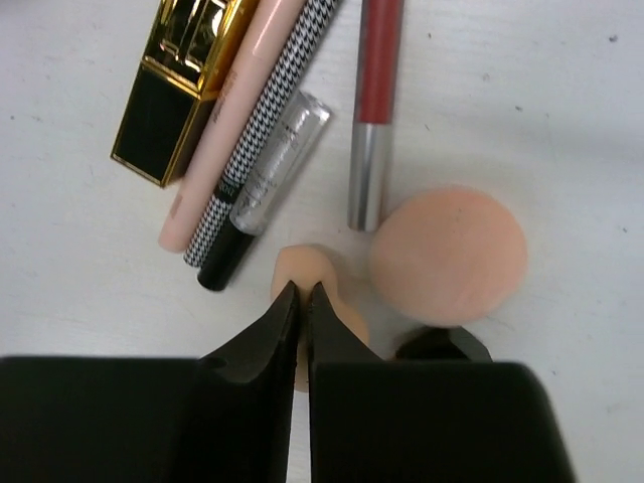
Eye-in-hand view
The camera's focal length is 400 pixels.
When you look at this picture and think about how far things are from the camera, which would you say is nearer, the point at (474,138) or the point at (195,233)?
the point at (474,138)
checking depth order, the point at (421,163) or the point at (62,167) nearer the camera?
the point at (421,163)
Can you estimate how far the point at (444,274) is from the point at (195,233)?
10.3 cm
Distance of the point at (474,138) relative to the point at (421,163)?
2.0 cm
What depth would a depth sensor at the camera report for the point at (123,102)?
15.4 cm
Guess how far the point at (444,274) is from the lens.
15.7 cm
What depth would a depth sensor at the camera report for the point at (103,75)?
15.1 cm
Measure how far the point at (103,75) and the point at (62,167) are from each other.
4.6 cm
